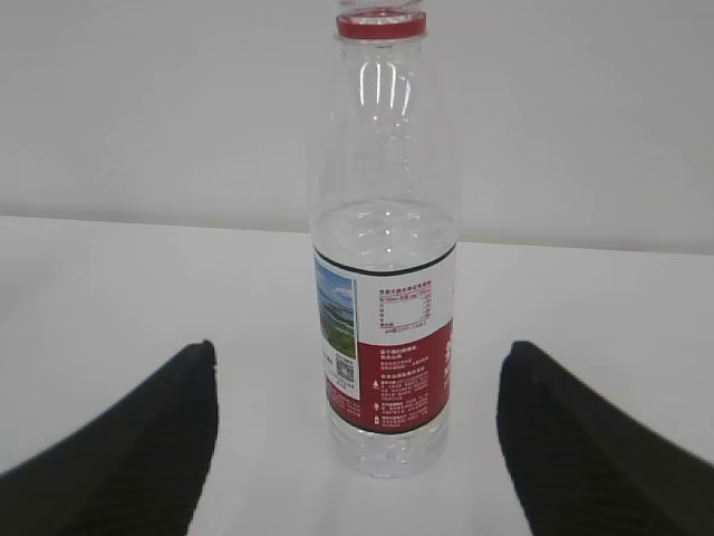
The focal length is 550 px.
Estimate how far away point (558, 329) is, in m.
0.37
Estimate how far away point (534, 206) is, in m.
0.46
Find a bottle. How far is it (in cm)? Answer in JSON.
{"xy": [383, 181], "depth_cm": 20.1}
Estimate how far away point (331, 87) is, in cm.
43.0
